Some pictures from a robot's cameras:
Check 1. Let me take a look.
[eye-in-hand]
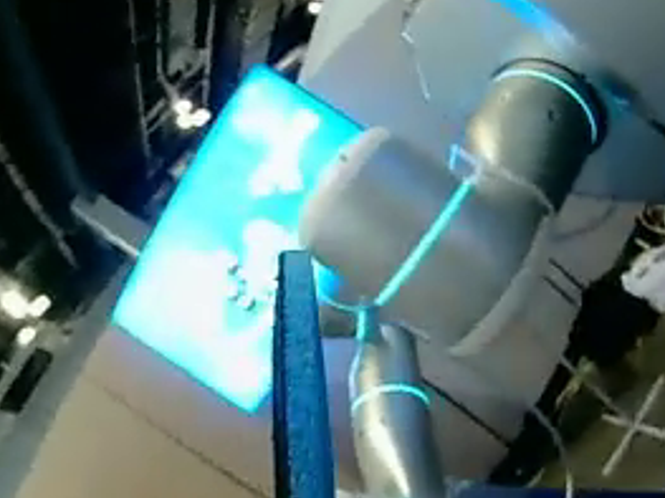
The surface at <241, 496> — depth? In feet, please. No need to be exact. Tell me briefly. Approximately 7 feet.
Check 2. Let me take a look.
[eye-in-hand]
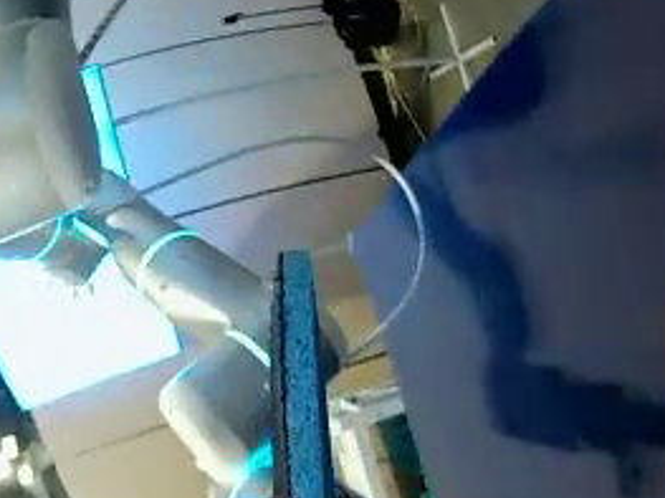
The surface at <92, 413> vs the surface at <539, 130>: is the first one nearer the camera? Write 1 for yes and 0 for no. 0
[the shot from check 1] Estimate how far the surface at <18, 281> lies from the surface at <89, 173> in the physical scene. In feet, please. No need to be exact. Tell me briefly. Somewhere around 5 feet.
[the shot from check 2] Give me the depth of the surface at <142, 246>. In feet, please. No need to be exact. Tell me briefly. That's 2 feet.
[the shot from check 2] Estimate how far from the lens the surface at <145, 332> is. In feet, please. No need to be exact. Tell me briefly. Looks like 6 feet.
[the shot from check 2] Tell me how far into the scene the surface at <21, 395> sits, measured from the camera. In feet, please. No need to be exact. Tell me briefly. Maybe 5 feet.
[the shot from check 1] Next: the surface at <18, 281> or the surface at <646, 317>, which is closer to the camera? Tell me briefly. That's the surface at <646, 317>.
